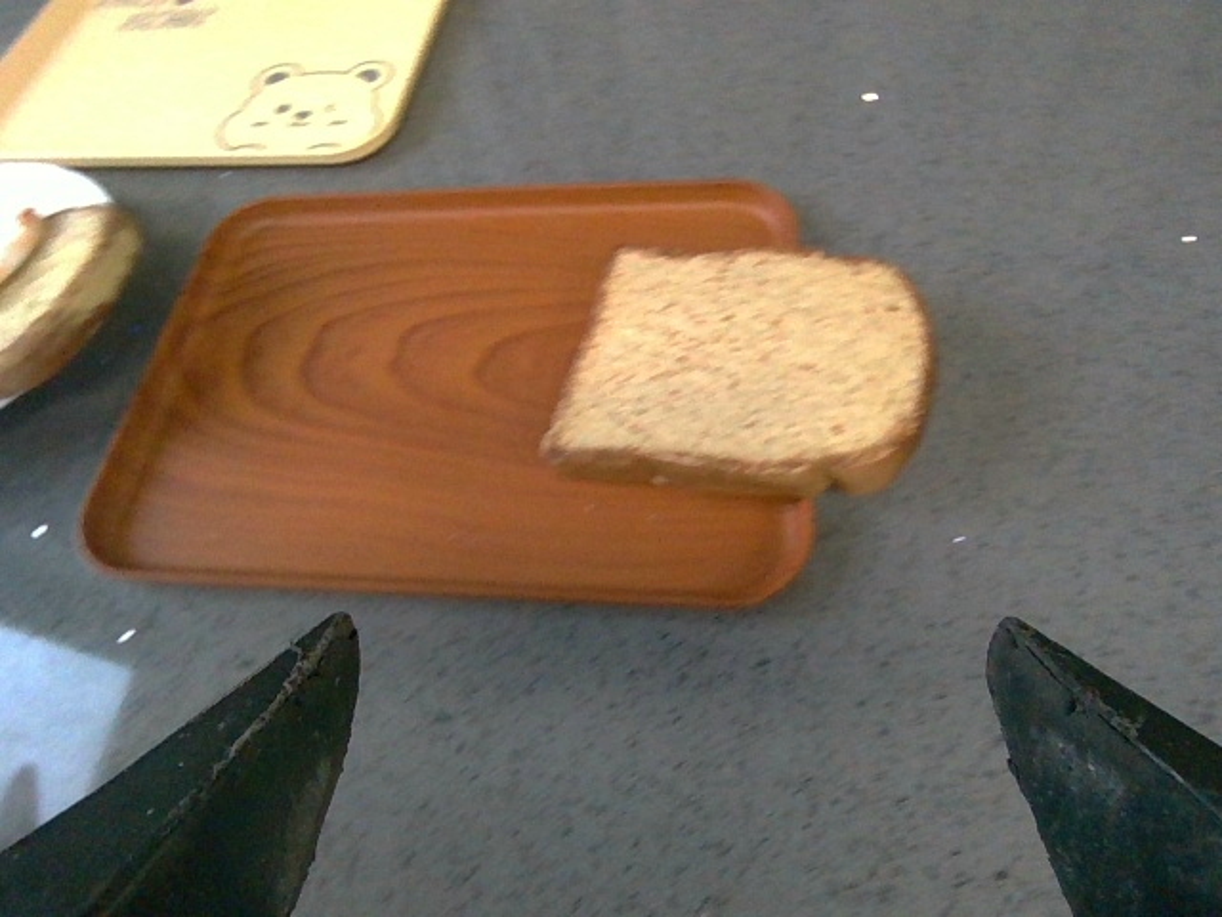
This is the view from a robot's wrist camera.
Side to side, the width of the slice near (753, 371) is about fourteen centimetres.
